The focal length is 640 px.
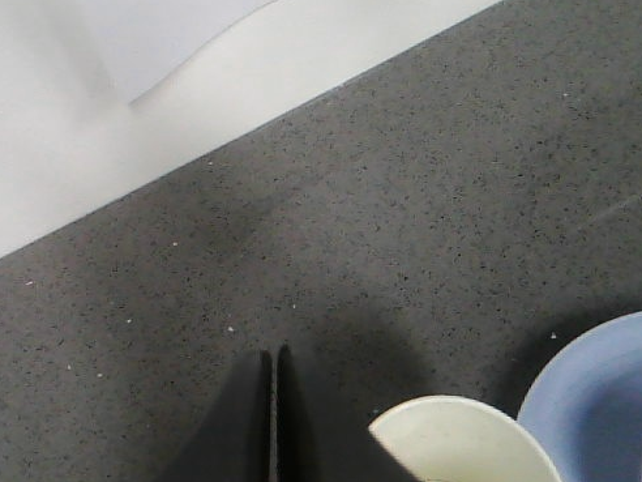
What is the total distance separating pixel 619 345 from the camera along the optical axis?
39.9 cm

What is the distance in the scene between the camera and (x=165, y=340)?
443 millimetres

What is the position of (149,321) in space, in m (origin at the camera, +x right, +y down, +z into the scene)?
(-0.121, 0.057, 0.451)

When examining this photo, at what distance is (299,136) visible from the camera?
0.519m

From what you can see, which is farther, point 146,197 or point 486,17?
point 486,17

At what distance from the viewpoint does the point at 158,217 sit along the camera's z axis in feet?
1.609

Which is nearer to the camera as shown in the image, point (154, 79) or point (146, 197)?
point (154, 79)

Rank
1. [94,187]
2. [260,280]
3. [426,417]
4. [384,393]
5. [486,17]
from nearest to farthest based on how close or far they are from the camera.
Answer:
[426,417] → [384,393] → [260,280] → [94,187] → [486,17]

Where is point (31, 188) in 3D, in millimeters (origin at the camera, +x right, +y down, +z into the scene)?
(-219, -40, 477)

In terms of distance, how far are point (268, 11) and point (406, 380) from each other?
0.873 ft

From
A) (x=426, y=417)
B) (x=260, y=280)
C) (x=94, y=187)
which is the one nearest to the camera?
(x=426, y=417)

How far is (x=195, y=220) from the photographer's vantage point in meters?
0.487

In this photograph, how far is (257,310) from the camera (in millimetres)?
449

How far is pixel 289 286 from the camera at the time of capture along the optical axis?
0.457 metres

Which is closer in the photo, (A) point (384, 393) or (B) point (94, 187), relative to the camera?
(A) point (384, 393)

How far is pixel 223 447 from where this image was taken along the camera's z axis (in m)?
0.083

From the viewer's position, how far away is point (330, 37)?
0.497 metres

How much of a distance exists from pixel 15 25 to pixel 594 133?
407 mm

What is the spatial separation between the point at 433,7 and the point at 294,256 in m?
0.234

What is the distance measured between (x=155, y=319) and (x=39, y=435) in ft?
0.345

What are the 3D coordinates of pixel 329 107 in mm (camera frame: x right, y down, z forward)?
(7, -109, 530)

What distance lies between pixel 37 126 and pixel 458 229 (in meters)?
0.303

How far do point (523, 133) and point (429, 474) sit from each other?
27.3cm
